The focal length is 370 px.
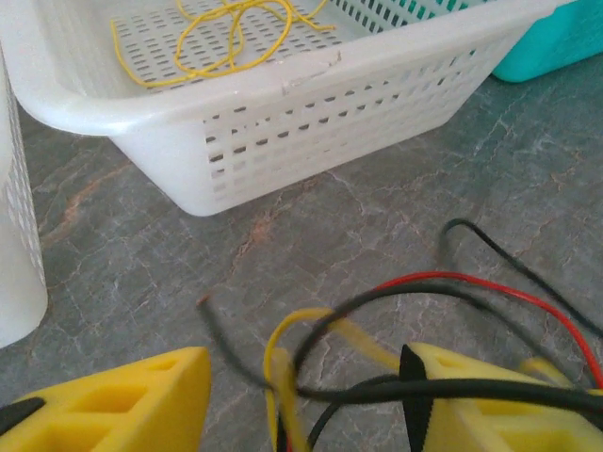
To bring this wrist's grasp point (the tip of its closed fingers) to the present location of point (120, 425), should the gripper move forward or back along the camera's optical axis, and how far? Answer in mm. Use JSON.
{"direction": "back", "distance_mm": 35}

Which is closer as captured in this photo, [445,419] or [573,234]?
[445,419]

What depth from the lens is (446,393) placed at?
6.7 cm

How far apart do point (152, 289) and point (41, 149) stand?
0.141 m

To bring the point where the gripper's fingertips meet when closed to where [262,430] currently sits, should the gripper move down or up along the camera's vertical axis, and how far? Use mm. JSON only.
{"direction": "down", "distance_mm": 50}

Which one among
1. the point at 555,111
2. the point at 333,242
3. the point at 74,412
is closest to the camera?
the point at 74,412

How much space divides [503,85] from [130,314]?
1.038 ft

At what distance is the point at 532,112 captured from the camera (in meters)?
0.277

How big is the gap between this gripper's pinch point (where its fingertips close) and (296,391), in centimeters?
7.7

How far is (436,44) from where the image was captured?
0.135 meters

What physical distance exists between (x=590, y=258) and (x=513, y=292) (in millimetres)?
59

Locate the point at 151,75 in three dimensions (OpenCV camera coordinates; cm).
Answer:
(-11.4, -11.8, 28.7)

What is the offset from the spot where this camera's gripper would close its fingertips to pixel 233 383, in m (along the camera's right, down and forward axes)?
(-0.029, 0.035, 0.070)

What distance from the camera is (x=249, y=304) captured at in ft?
0.607

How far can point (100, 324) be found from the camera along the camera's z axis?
178 mm

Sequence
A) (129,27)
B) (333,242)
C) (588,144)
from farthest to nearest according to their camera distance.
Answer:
(129,27)
(588,144)
(333,242)

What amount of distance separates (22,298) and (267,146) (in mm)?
119

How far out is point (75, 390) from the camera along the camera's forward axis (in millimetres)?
69

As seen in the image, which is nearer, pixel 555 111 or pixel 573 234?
pixel 573 234

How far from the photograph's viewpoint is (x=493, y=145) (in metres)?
0.256

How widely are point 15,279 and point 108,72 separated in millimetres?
160

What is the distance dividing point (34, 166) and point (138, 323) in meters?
0.140

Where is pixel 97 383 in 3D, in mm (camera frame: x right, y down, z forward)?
(-39, 31, 72)

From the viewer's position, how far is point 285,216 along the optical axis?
217mm

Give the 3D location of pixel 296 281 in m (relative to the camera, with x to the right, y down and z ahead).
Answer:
(0.000, 0.028, 0.193)

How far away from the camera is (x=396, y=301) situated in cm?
18.7

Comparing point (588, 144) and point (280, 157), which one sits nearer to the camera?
point (280, 157)
